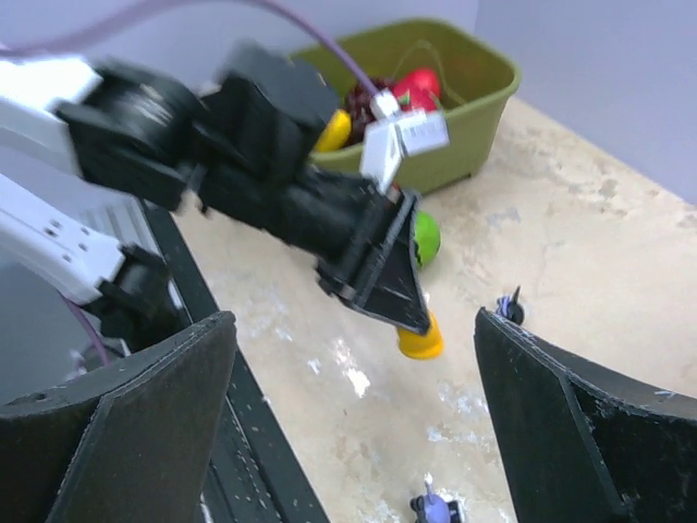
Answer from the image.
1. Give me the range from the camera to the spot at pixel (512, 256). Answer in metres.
About 0.622 metres
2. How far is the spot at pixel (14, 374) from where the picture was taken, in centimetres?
About 53.2 centimetres
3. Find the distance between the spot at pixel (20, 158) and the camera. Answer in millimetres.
About 591 millimetres
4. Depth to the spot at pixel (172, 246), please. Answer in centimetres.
About 66.3 centimetres
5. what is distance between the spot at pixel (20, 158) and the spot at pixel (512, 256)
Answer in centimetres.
About 71.1 centimetres
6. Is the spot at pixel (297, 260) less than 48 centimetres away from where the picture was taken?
No
